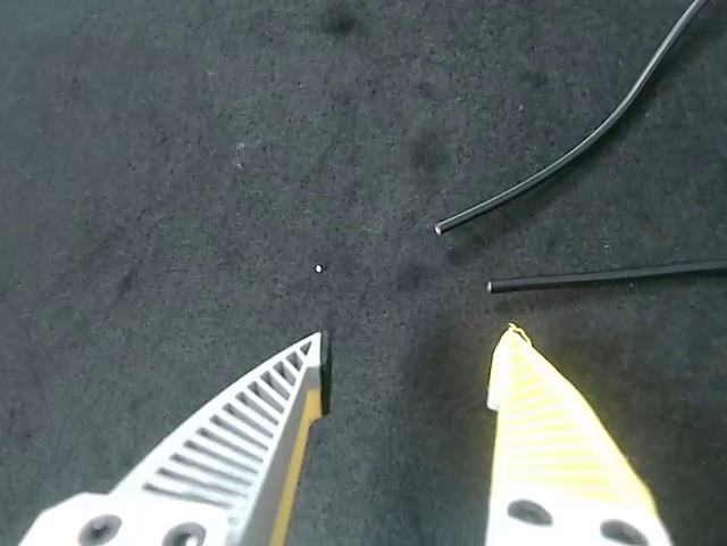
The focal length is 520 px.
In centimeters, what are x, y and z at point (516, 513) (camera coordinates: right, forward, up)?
(2.4, 7.6, -3.6)

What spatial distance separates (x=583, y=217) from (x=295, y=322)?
92 mm

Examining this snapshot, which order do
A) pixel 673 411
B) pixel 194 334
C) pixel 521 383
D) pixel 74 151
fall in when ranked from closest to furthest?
pixel 521 383 → pixel 673 411 → pixel 194 334 → pixel 74 151

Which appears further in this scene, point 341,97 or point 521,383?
point 341,97

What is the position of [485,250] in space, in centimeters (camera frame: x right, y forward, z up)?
(4.0, 15.5, 0.5)

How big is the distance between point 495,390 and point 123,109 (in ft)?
0.580

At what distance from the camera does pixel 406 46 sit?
0.590 ft

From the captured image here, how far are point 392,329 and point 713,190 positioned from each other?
0.097 m

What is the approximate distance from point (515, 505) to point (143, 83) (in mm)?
200

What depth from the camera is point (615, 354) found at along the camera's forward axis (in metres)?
0.139

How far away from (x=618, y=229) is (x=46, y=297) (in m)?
0.194

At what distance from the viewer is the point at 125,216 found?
0.629 ft

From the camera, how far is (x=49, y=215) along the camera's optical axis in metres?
0.201

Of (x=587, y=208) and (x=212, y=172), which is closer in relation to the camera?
(x=587, y=208)

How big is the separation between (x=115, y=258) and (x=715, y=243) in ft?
0.623

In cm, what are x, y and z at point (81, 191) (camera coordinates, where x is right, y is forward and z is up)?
(-10.4, 20.0, 2.9)

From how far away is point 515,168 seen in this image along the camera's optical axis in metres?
0.159

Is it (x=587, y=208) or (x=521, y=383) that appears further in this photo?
(x=587, y=208)

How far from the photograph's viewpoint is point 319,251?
0.168 meters

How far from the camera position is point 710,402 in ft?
0.428

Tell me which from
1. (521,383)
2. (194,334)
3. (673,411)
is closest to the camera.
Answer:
(521,383)

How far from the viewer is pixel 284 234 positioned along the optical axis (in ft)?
0.569

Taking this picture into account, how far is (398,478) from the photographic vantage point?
0.476 feet
